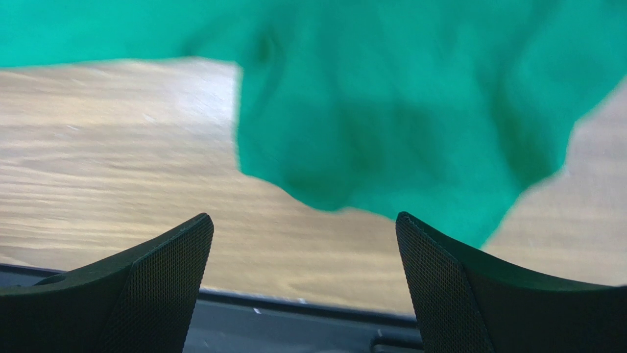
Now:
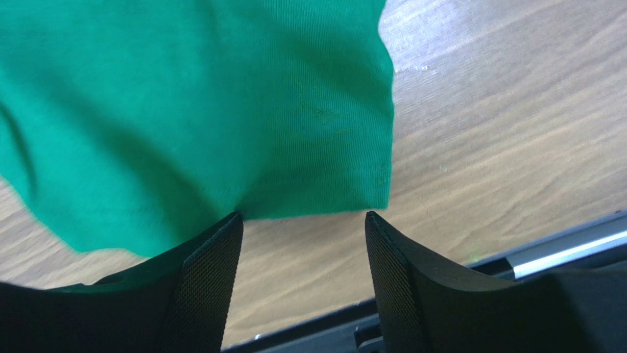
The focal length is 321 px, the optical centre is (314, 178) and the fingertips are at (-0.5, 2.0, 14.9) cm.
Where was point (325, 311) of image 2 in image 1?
[370, 307]
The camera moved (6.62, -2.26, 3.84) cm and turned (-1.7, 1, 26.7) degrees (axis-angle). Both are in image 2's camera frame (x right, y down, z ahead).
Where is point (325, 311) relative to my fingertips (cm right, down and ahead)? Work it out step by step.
In image 1: (370, 307)
Lens distortion: small
Corrected for the turn = (370, 307) rotated by (1.7, -1, -26.7) degrees = (413, 259)
Parallax in x = 413 − 325 = 88 px
Pixels from centre = 413 − 314 = 99 px
Depth = (focal length × move right − pixels from centre × move ahead) ÷ parallax = (321 × 6.62 − 99 × 3.84) ÷ 88 = (2125.02 − 380.16) ÷ 88 = 1744.86 ÷ 88 = 19.8 cm
Right of the camera = (x − centre x) × depth ÷ focal length = (325 − 314) × 19.8 ÷ 321 = 0.7 cm
Down from the camera = (y − centre y) × depth ÷ focal length = (311 − 178) × 19.8 ÷ 321 = 8.2 cm
From the fingertips = (right, down, depth) − fingertips = (0.7, 8.2, 19.8) − (-0.5, 2.0, 14.9) = (1.2, 6.2, 4.9) cm
Between the fingers? no
